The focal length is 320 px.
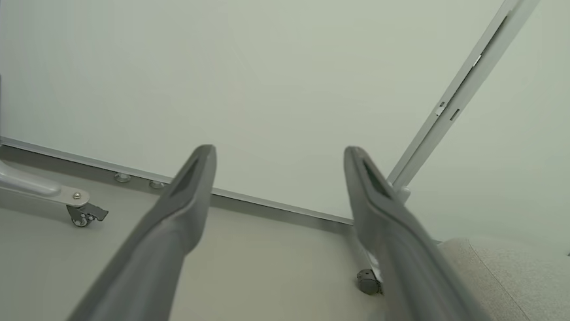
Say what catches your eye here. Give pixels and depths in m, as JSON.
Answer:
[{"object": "partition wall", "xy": [243, 45], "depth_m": 0.640}]

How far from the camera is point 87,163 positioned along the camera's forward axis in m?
0.73

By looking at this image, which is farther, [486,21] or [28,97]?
[486,21]

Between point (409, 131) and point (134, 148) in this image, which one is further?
point (409, 131)

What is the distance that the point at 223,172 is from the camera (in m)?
0.80

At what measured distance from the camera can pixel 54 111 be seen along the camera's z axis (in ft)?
2.12

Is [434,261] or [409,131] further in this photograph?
[409,131]

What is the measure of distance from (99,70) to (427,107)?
756 millimetres

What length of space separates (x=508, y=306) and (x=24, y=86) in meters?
0.96

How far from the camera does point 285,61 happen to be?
26.57 inches

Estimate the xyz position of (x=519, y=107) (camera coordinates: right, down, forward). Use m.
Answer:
(0.619, -0.140, 0.848)

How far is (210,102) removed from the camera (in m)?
0.70

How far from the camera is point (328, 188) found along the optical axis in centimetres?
89.4

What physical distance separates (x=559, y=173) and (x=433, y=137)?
0.50 metres

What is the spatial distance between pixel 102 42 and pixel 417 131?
760mm

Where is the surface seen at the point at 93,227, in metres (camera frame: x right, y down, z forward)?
(-0.417, 0.146, 0.680)

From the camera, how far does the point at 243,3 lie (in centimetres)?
59.6

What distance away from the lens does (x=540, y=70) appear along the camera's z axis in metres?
0.80
